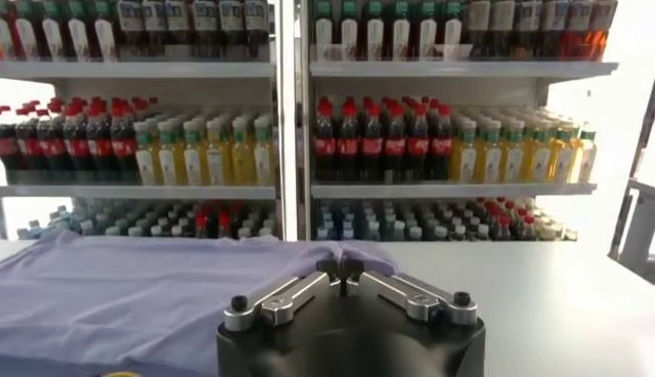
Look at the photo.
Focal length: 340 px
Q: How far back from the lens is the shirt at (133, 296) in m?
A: 0.388m.
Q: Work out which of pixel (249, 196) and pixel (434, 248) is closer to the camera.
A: Pixel (434, 248).
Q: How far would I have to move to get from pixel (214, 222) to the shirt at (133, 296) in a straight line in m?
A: 0.778m.
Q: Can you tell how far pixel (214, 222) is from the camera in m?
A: 1.147m.
